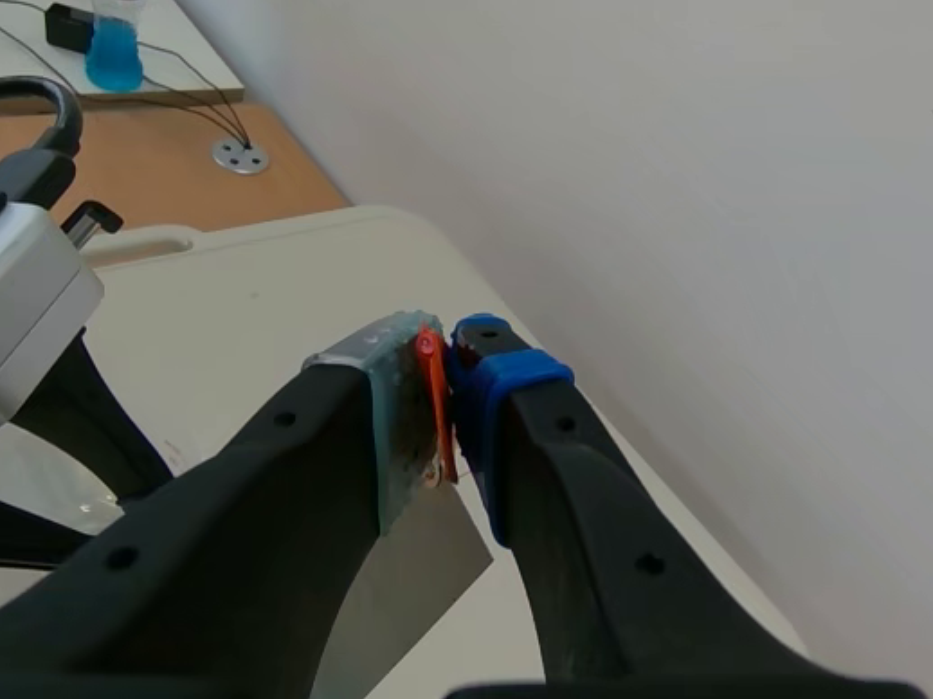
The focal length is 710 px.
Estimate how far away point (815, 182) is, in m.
0.561
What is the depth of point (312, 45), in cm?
95.7
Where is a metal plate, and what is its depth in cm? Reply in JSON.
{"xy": [245, 161], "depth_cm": 96.8}
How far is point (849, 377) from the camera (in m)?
0.583
